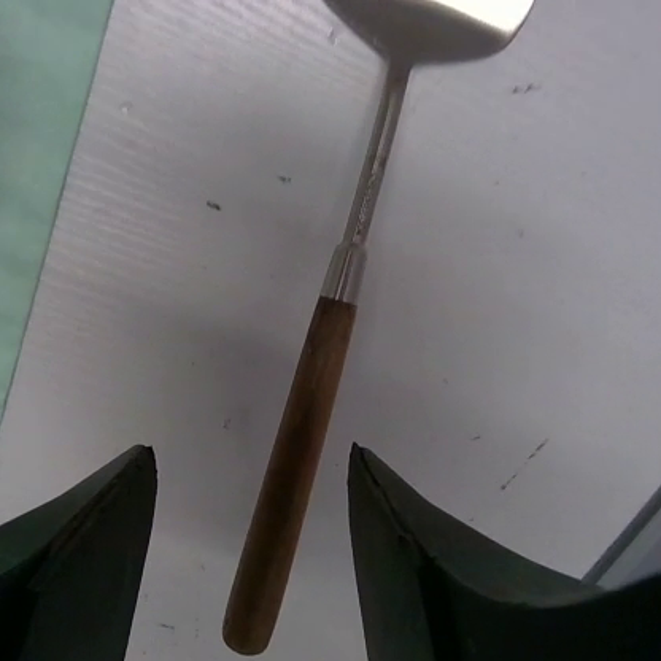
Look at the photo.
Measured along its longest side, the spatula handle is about 101 millimetres.
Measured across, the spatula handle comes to 12 millimetres.
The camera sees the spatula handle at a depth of 168 millimetres.
